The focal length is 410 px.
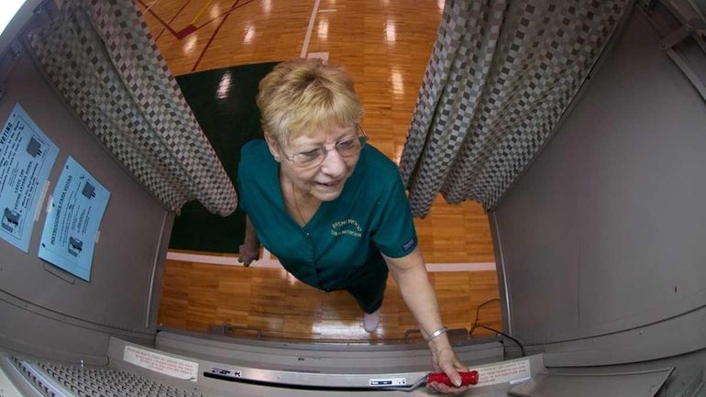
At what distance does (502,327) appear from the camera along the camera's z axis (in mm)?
1438

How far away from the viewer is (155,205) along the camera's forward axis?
4.48 ft

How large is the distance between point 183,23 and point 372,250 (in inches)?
44.8

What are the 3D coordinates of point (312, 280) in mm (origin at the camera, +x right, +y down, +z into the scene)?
(-113, 226, 1135)

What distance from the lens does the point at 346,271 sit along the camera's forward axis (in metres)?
1.06

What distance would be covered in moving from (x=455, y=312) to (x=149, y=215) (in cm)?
109

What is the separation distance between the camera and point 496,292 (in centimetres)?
150

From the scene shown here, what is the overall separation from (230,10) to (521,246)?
1445 millimetres

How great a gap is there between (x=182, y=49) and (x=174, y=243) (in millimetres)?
727

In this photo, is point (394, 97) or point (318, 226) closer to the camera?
point (318, 226)

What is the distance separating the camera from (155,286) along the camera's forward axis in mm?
1392

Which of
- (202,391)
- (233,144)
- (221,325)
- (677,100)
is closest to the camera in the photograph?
(677,100)

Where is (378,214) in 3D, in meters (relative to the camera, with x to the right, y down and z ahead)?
(0.05, 0.03, 0.83)

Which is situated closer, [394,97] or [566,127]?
[566,127]

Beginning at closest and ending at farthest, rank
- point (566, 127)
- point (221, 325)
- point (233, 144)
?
point (566, 127) < point (221, 325) < point (233, 144)

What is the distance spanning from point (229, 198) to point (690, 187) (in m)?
1.29

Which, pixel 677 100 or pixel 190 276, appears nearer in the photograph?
pixel 677 100

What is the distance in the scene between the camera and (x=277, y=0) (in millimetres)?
1789

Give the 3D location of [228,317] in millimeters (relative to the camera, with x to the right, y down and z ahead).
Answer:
(-426, 409, 1403)

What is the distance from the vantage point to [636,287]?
81cm

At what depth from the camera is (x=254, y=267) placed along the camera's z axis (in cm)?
148

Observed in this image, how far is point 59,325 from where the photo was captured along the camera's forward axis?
34.1 inches

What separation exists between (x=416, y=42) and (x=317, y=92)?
1.23m
